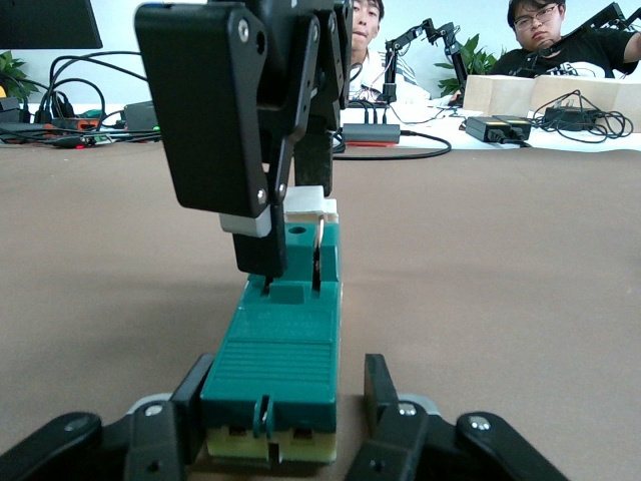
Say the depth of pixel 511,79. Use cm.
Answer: 91.0 centimeters
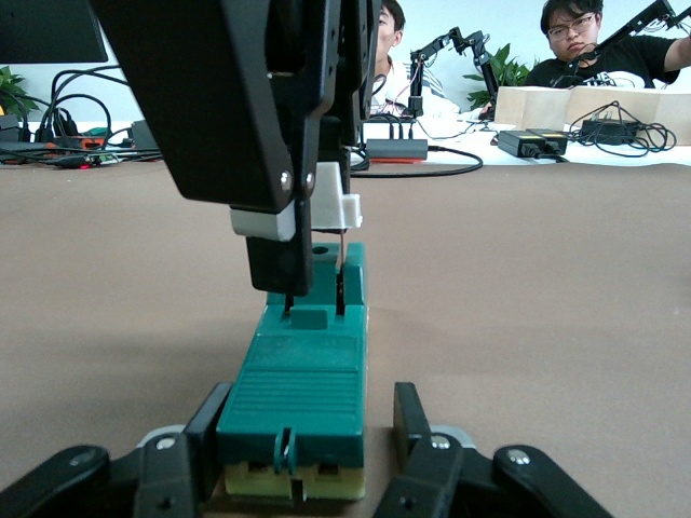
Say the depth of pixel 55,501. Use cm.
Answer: 9.1 centimeters
